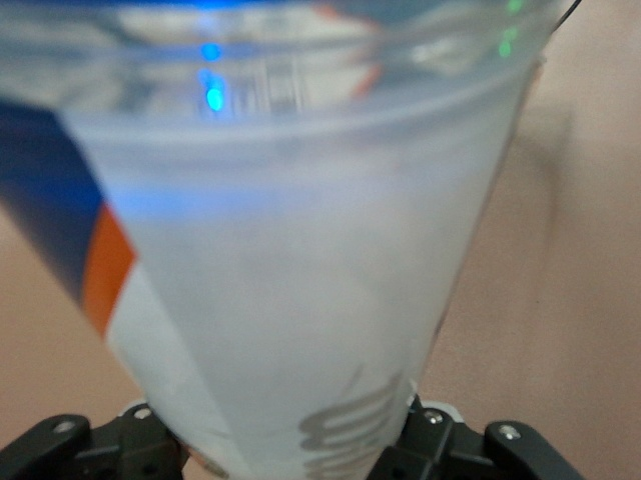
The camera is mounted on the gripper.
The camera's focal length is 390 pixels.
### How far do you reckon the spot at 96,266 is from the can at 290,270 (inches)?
3.5

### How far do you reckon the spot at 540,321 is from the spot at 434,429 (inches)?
6.9

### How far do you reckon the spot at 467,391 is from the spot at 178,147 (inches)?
7.8

